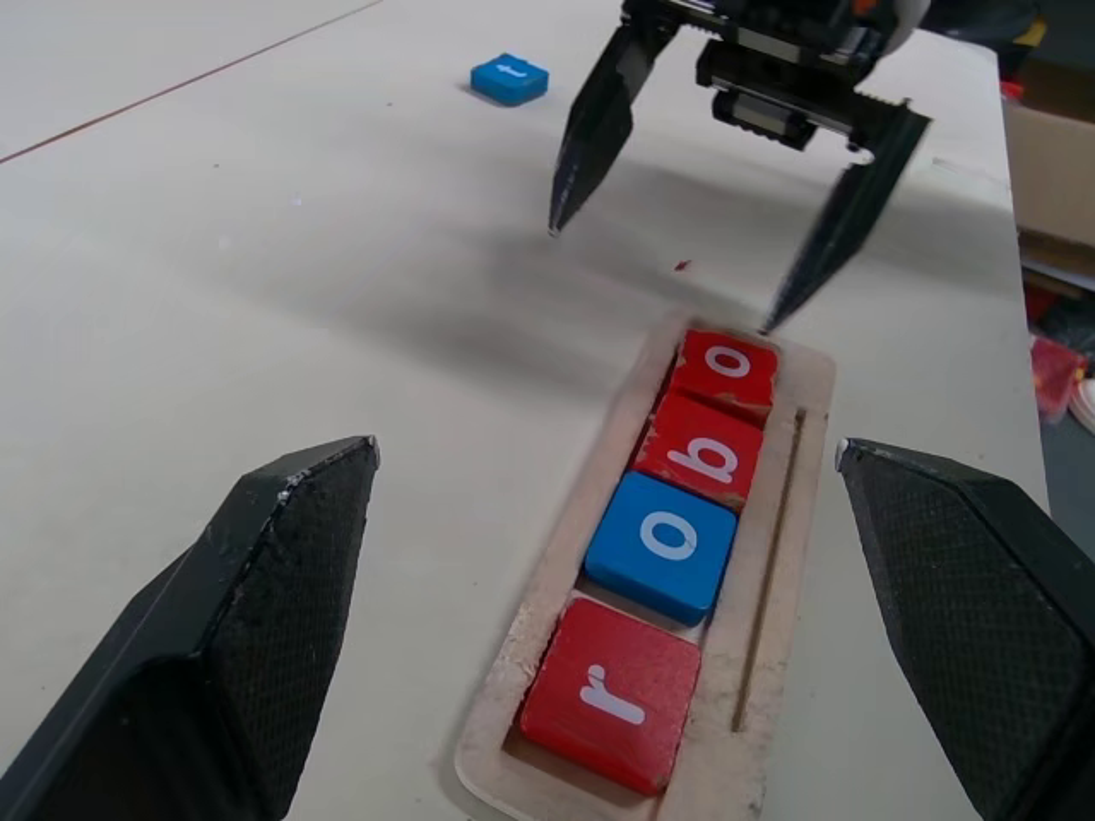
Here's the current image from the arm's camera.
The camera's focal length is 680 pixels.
Input: How distant is the red tile @ (606, 705) from the wooden tray @ (507, 770)? Roughly is fine.
Output: 2 cm
Input: Planning a pinch grasp: is the red tile @ (606, 705) narrower than the 6.2 cm finger gap? True or false?
Output: True
